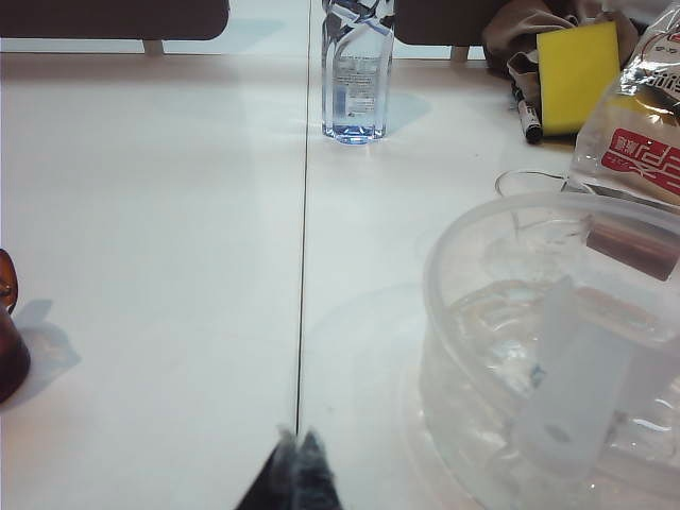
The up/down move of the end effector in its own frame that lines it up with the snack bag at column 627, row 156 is 1.6 inches down.
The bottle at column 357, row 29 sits 14.4 inches from the gripper's fingertips.
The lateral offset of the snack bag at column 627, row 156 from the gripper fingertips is 8.0 inches to the right.
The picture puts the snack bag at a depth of 13.6 inches.
